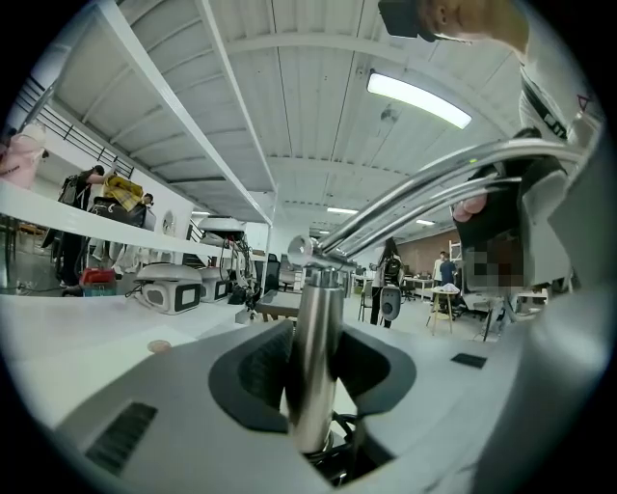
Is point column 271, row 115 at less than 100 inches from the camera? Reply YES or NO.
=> YES.
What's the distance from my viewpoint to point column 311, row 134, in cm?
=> 183.0 centimeters.
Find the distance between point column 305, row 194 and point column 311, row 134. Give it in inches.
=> 76.3 inches.
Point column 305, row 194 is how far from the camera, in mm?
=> 3748 millimeters.
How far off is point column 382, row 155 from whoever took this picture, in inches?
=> 79.2 inches.
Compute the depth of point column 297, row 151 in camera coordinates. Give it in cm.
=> 222.7 centimeters.
